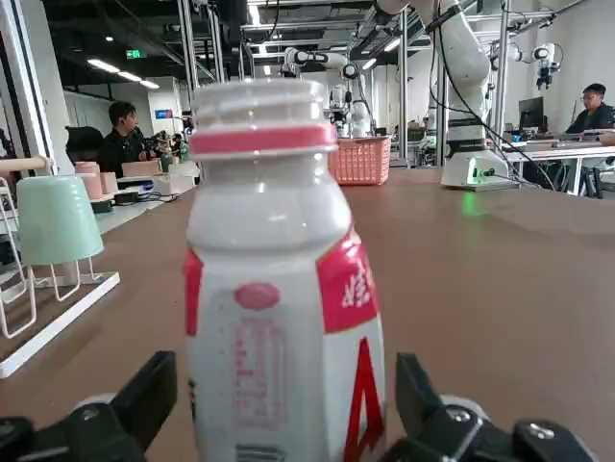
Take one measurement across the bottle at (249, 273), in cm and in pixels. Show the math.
Real size ≈ 5.0 cm
Opposite edges: (184, 278), (369, 266)
Apparent size = √((369 − 184)² + (278 − 266)²) = 185 px
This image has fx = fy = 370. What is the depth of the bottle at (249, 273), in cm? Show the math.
Depth = focal length × real size / apparent size = 370 × 5.0 / 185 = 10.0 cm
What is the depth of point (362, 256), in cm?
9.6
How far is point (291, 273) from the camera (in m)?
0.10
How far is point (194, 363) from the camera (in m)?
0.10
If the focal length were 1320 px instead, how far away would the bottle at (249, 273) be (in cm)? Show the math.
Depth = focal length × real size / apparent size = 1320 × 5.0 / 185 = 35.7 cm
